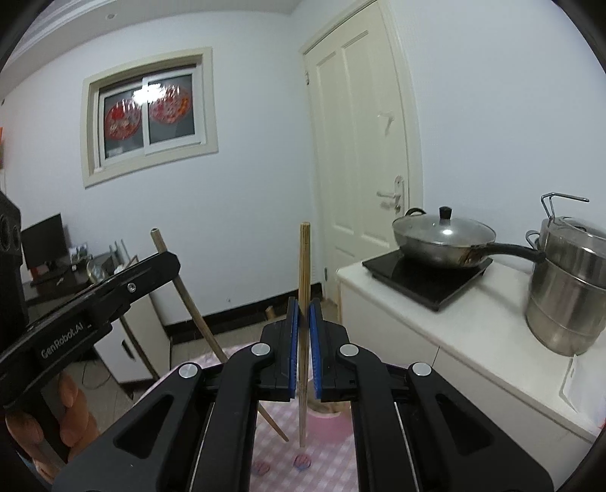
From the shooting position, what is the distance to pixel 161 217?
1357 mm

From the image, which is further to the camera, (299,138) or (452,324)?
(299,138)

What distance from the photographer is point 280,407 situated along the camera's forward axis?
0.350 m

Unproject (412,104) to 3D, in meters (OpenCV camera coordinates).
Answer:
(0.453, -0.585, 0.755)

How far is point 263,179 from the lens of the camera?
5.177 ft

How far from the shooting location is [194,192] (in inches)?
55.74

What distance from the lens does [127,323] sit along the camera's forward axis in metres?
0.878

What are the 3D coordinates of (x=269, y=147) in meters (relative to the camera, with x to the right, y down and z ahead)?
(-0.226, -0.695, 1.529)

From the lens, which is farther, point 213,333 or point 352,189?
point 213,333

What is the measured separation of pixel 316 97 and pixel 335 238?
3.316ft

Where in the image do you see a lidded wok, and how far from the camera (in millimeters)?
[443, 238], 492 millimeters

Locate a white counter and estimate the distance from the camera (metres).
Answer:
(473, 340), 0.344 metres

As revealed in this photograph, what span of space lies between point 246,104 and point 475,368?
1.762 metres

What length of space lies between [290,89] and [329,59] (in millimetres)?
427

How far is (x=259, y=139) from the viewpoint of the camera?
1.486m

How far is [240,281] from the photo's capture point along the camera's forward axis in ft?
5.602

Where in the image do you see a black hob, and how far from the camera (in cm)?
(424, 276), 53.7 cm

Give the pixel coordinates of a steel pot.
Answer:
(568,284)

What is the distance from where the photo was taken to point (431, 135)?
2.424ft

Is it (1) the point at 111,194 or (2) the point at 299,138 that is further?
(2) the point at 299,138

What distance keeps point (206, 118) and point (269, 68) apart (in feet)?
1.983

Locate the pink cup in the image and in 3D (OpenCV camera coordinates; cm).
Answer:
(327, 422), at (3.3, 22.6, 24.0)
